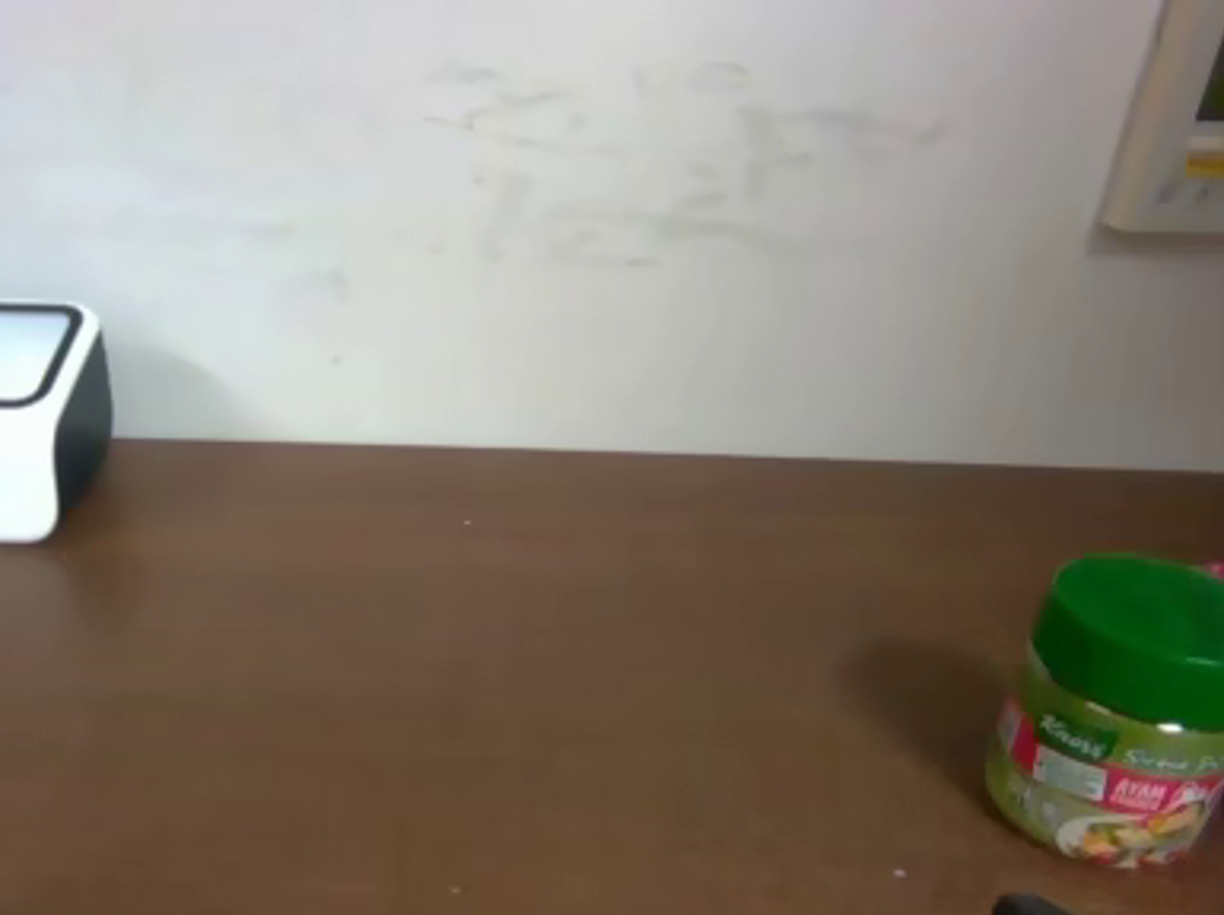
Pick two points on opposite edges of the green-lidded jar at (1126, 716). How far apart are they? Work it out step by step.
True size ≈ 10.0 cm
Edges: (1066, 854), (1192, 569)
Size in the image = √((1192 - 1066)² + (854 - 569)²) = 312 px
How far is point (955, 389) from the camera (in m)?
0.604
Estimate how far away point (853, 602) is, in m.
0.477
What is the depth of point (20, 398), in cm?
50.2
